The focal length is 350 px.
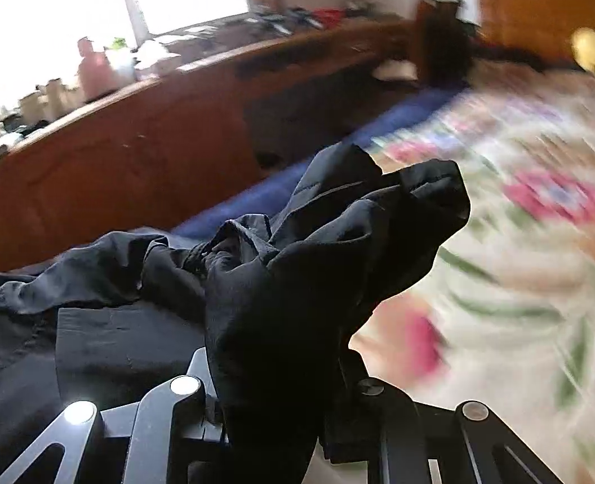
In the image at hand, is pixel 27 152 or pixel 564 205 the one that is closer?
pixel 564 205

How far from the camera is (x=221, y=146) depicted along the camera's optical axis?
101.5 cm

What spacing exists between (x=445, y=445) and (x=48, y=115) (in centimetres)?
132.9

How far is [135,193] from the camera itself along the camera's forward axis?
87.8 cm

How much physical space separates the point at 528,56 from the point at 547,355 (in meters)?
1.306

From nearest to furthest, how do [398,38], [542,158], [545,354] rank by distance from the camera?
[545,354], [542,158], [398,38]

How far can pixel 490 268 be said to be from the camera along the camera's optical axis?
0.395 m

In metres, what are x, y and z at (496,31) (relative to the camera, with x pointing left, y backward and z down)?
(-0.873, -1.130, -0.893)

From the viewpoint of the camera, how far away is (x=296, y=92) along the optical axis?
1.223 meters

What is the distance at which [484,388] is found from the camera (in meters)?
0.273

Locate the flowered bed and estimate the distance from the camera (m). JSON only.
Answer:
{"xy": [560, 298], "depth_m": 0.322}

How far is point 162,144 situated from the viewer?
0.885 m

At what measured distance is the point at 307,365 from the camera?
7.7 cm

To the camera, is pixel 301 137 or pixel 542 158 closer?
pixel 542 158

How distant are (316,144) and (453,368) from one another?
115.1 cm

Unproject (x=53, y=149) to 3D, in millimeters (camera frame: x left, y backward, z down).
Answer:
(610, -705, -229)

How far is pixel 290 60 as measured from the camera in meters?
1.156

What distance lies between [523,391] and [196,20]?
5.400 ft
